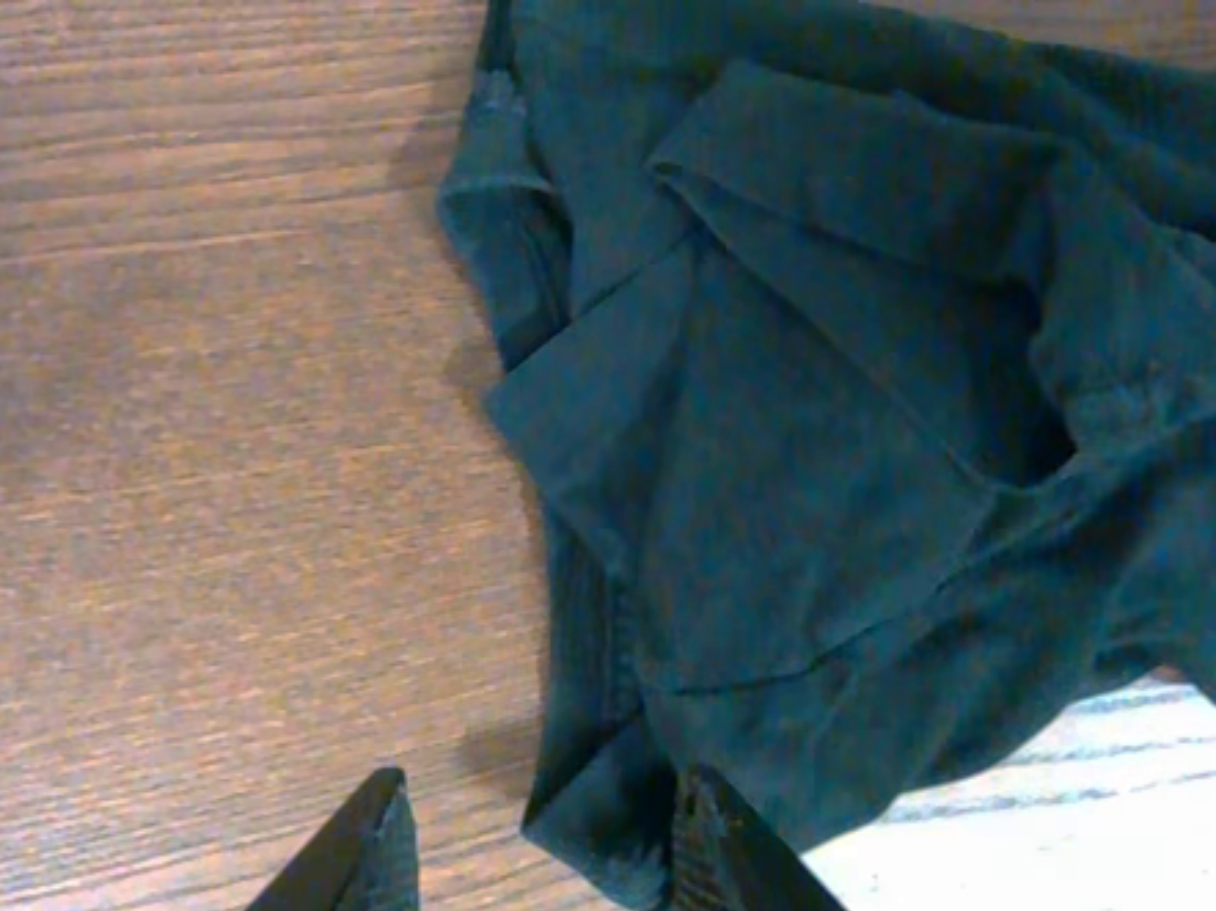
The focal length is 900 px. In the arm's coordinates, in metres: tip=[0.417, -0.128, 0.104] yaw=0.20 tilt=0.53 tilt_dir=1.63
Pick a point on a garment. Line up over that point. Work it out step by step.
Garment: pixel (956, 298)
Spot straight below the gripper: (506, 677)
Offset right in the picture: about 0.103 m
Offset up in the picture: about 0.089 m
Picture right, in the arm's axes = (cos(yaw), sin(yaw)) = (cos(0.20), sin(0.20)) = (0.980, 0.199)
Picture up, in the arm's axes = (-sin(yaw), cos(yaw)) = (-0.199, 0.980)
Move = offset right * picture right + offset up * picture up = 0.103 * (0.980, 0.199) + 0.089 * (-0.199, 0.980) = (0.083, 0.108) m
Target = tip + move = (0.417, -0.128) + (0.083, 0.108) = (0.500, -0.020) m
Distance to move = sqrt(0.083^2 + 0.108^2) = 0.136 m
Already lined up (within 0.02 m)? 0.136 >= 0.02, so no
